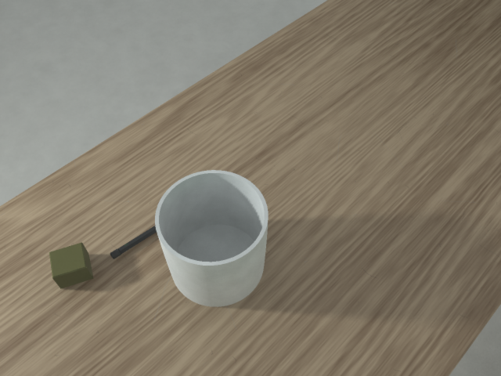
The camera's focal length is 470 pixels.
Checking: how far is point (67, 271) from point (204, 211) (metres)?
0.161 m

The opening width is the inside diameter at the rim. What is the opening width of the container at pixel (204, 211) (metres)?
0.103 m

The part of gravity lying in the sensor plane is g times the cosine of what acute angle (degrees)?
54°

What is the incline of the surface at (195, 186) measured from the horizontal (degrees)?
90°

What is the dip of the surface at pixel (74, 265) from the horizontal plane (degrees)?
1°

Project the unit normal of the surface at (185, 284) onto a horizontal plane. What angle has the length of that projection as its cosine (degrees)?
1°

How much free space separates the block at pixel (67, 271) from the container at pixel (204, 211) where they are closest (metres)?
0.086 m

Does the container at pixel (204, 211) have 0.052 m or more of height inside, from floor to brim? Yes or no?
Yes

